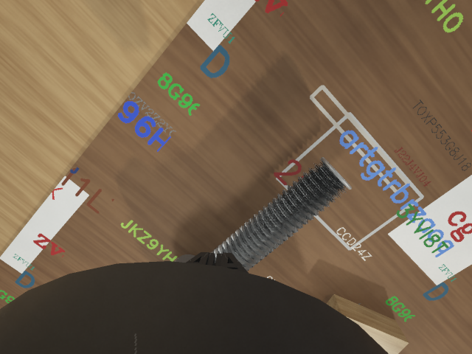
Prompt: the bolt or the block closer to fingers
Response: bolt

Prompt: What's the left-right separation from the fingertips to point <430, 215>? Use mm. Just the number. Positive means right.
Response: 112

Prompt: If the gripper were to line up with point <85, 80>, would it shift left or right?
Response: left

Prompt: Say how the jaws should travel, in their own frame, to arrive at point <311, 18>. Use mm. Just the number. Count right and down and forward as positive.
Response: 40, -95, 43

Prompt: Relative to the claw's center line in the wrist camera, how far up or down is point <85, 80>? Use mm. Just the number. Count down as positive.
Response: -70

